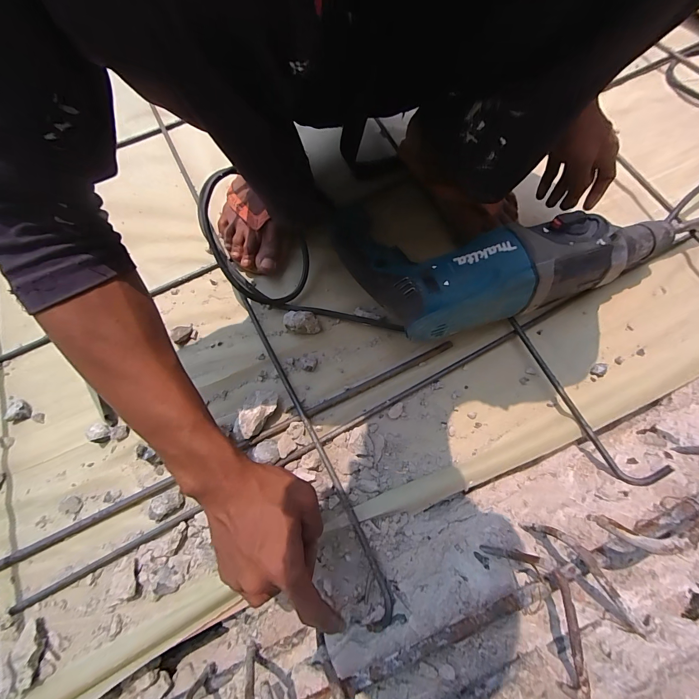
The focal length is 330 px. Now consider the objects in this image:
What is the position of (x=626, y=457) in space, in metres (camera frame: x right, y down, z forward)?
(0.285, 0.111, 0.343)

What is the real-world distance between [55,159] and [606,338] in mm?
532

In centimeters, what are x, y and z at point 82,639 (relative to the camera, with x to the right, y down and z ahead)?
(-24.6, 26.6, 30.7)

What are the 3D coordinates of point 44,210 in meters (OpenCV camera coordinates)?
(-0.182, -0.083, 0.199)

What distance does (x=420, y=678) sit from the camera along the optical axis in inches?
9.82

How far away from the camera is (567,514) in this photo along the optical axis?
1.015 feet

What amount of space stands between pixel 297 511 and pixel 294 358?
19.1cm

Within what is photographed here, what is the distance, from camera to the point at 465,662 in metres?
0.252

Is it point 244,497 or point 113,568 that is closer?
point 244,497

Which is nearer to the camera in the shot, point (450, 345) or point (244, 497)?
point (244, 497)

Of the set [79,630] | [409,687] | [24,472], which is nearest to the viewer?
[409,687]

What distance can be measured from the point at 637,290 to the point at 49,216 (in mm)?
586

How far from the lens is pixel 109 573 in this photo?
0.325m

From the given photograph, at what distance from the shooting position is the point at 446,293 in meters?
0.328

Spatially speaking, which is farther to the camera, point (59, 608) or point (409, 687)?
point (59, 608)

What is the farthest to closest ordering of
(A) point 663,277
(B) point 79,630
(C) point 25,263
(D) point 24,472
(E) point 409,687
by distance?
1. (A) point 663,277
2. (D) point 24,472
3. (B) point 79,630
4. (E) point 409,687
5. (C) point 25,263

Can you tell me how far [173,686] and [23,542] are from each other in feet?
0.668

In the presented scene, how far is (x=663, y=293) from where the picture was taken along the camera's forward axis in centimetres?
41.7

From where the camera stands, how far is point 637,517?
0.956 feet

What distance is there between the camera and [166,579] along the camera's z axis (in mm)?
318

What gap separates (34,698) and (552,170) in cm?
76.3

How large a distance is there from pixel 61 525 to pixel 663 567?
1.773 ft

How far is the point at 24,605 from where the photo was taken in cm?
31.4
